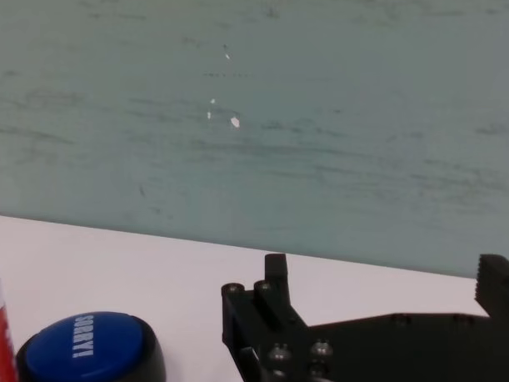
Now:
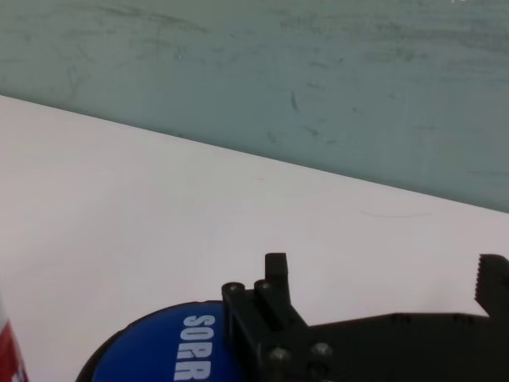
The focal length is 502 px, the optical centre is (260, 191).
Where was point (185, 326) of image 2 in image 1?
[76, 322]
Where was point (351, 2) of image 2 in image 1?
[173, 127]
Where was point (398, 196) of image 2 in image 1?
[216, 248]
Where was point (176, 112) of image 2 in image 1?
[49, 202]
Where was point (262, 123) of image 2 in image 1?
[120, 206]
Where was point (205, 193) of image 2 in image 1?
[78, 261]
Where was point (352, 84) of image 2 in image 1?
[180, 177]
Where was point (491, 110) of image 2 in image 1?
[262, 190]
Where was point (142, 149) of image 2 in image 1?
[23, 234]
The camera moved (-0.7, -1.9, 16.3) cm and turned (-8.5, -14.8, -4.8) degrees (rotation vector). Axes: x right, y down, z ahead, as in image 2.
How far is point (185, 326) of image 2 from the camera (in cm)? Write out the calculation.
Match in image 1: (76, 322)
Lens distortion: small
Without the rotation = (76, 322) rotated by (8.5, 14.8, 4.8) degrees = (210, 230)
Parallax in y = 230 - 326 = -96 px
Pixels from centre = 230 - 191 = 39 px
Depth = (focal length * move down - pixels from centre * move ahead) / parallax = (502 * (-1.9) - 39 * 16.3) / (-96) = (-953.8 - 635.7) / (-96) = -1589.5 / (-96) = 16.6 cm
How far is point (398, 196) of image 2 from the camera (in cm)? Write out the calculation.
Match in image 1: (216, 248)
Lens distortion: small
Without the rotation = (216, 248) rotated by (8.5, 14.8, 4.8) degrees = (345, 175)
Parallax in x = 345 - 398 = -53 px
Pixels from centre = 345 - 260 = 85 px
Depth = (focal length * move right - pixels from centre * move ahead) / parallax = (502 * (-0.7) - 85 * 16.3) / (-53) = (-351.4 - 1385.5) / (-53) = -1736.9 / (-53) = 32.8 cm
